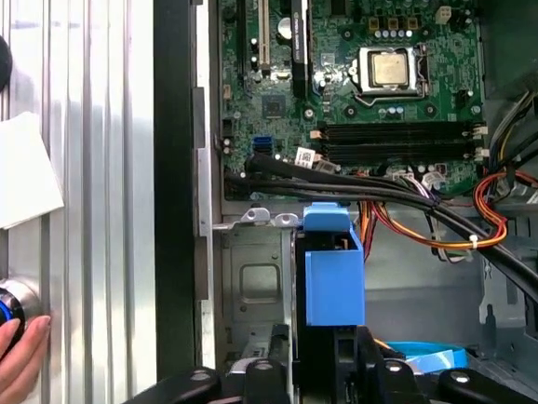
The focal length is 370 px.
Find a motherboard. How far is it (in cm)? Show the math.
Location: (372, 107)
Edge pixels: (222, 80), (481, 80)
Size in pixels = 481 − 222 = 259 px
True size ≈ 24.6 cm
Distance from the camera = focal length × true size / size in pixels = 370 × 24.6 / 259 = 35.1 cm
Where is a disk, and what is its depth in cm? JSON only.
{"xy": [331, 278], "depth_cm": 12.3}
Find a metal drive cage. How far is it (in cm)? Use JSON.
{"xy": [250, 283], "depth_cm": 34.5}
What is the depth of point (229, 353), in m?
0.337
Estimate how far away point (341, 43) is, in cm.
34.9
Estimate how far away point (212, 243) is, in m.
0.187
